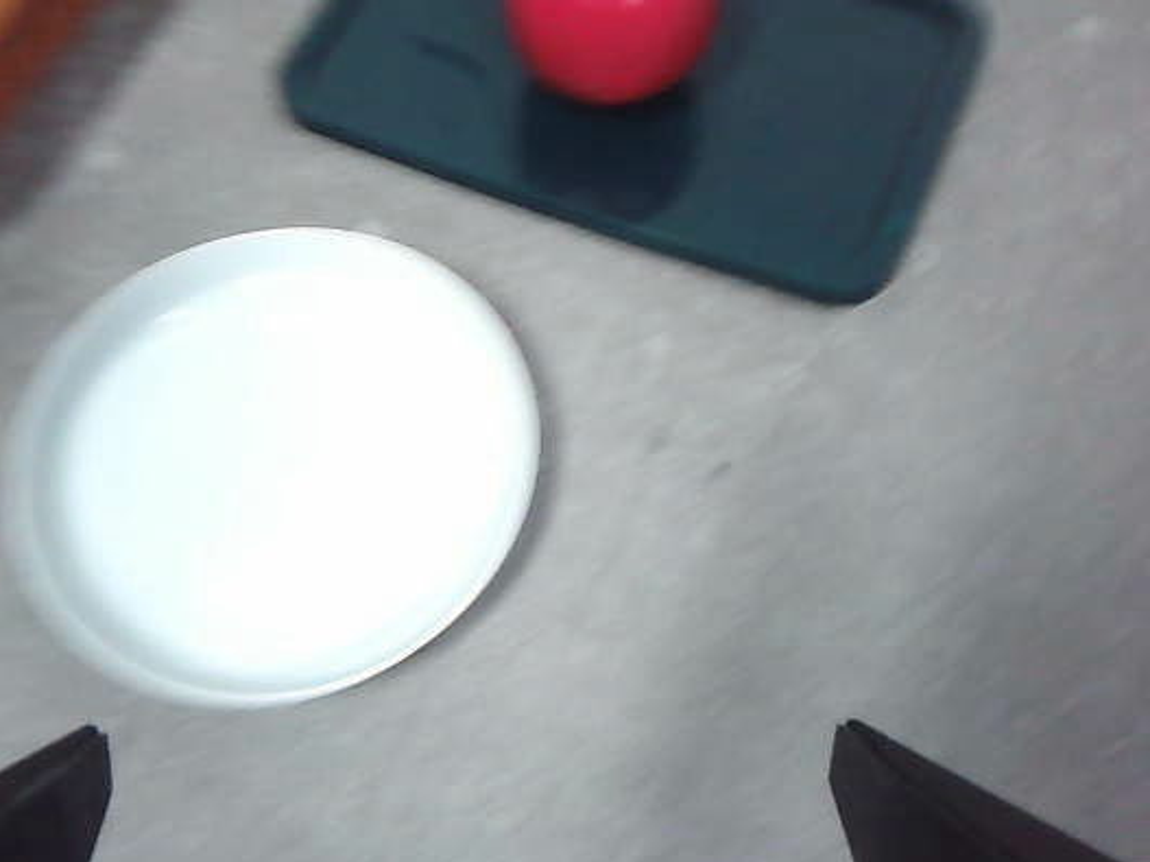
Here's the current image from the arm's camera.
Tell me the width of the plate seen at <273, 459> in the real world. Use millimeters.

199 millimeters

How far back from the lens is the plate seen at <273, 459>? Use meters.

0.362 meters

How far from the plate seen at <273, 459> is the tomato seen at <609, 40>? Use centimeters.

19.5 centimeters

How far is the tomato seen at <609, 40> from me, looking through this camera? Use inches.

14.1 inches

